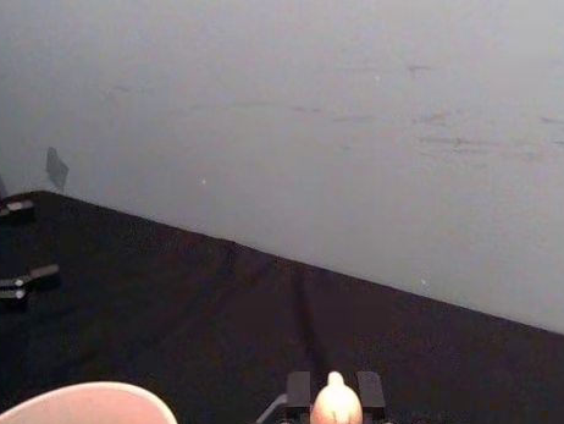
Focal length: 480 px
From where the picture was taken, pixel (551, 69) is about 34 cm away.
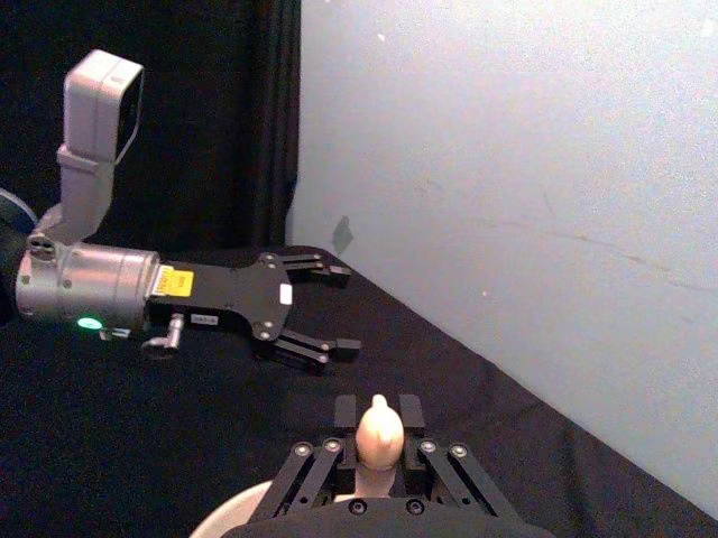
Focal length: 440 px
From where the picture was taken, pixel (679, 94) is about 35 cm away.
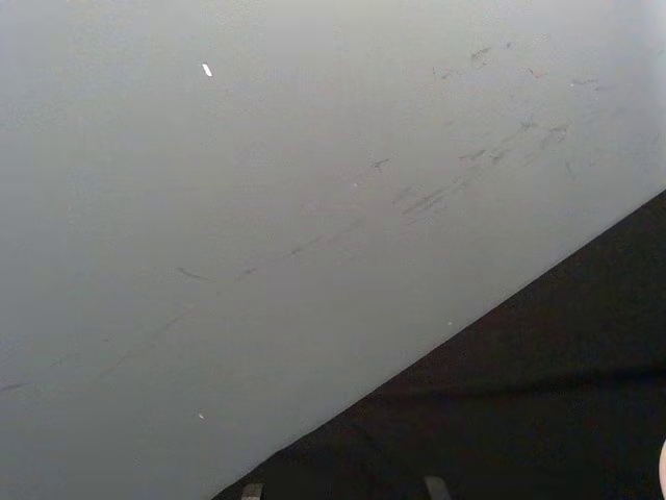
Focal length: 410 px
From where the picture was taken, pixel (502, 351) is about 43 cm away.
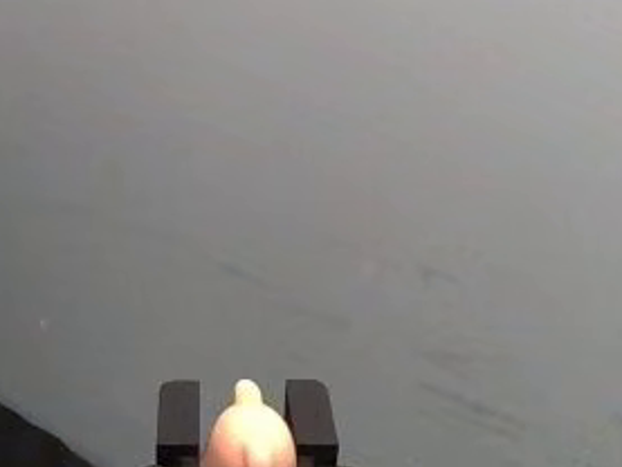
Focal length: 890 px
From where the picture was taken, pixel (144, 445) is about 60 cm away.
